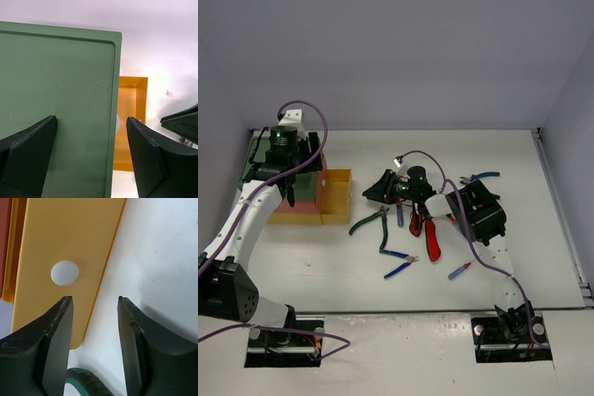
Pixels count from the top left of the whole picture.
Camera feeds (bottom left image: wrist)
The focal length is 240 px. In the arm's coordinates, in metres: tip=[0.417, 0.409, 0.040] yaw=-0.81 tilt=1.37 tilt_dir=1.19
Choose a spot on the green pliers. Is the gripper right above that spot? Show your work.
Green pliers: at (91, 391)
Where the gripper would land: (133, 303)
Error right in the image ≈ -0.042 m
Error up in the image ≈ -0.063 m
Image right, in the arm's axes = (cos(yaw), sin(yaw)) = (cos(-0.81), sin(-0.81)) = (0.689, -0.724)
Image up, in the arm's axes = (-sin(yaw), cos(yaw)) = (0.724, 0.689)
Move = error right × image right + error up × image up = -0.042 × (0.689, -0.724) + (-0.063) × (0.724, 0.689) = (-0.075, -0.013) m
New position = tip + move = (0.417, 0.409) + (-0.075, -0.013) = (0.342, 0.396) m
Length of the move = √((-0.075)² + (-0.013)²) = 0.076 m
Lined up (within 0.02 m)? 0.076 ≥ 0.02, so no
